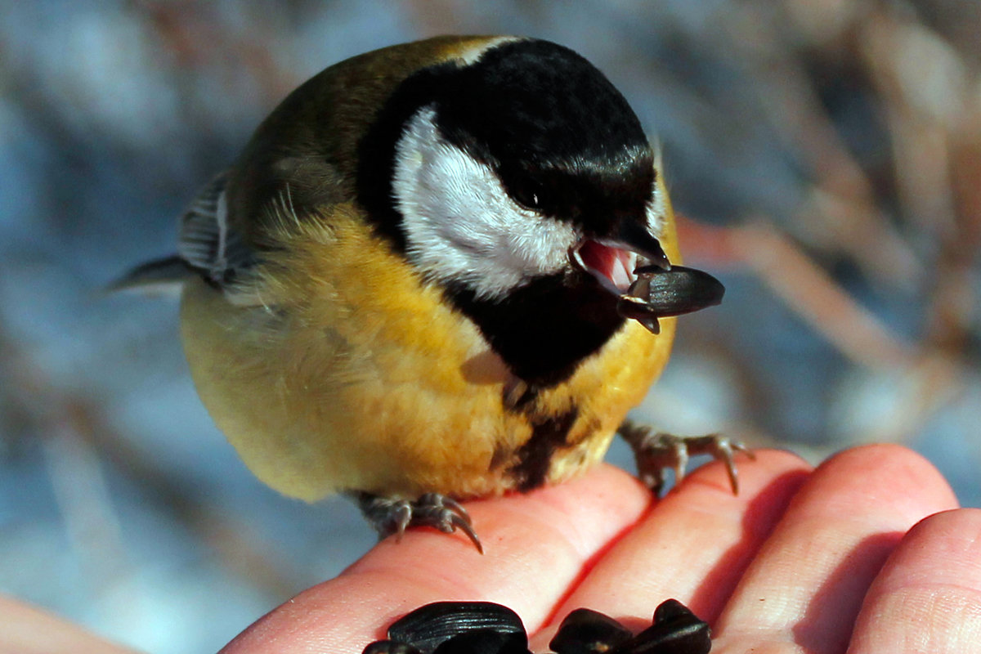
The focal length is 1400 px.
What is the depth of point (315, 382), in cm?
16.0
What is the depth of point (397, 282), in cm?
15.6
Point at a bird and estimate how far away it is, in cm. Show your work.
Position in the image: (436, 281)
Edges: (185, 350), (671, 217)
Size in the image = √((671 - 185)² + (350 - 217)²) = 504 px
Physical size ≈ 5.7 cm
Depth = focal length × physical size / size in the image = 1400 × 5.7 / 504 = 15.8 cm
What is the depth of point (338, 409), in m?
0.159
